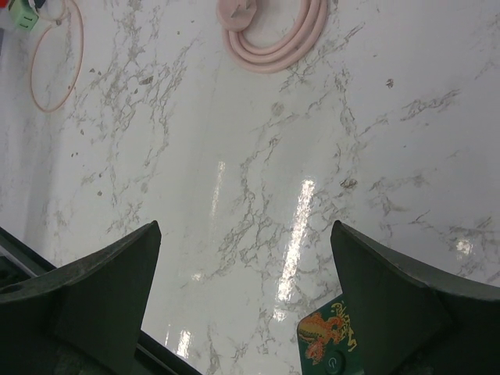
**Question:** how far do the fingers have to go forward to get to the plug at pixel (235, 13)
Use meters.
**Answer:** 0.222 m more.

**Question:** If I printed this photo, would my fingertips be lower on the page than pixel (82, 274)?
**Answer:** Nope.

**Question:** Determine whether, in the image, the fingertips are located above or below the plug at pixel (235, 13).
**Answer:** In the image, the fingertips are below the plug at pixel (235, 13).

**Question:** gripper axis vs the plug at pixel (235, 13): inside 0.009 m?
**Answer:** nope

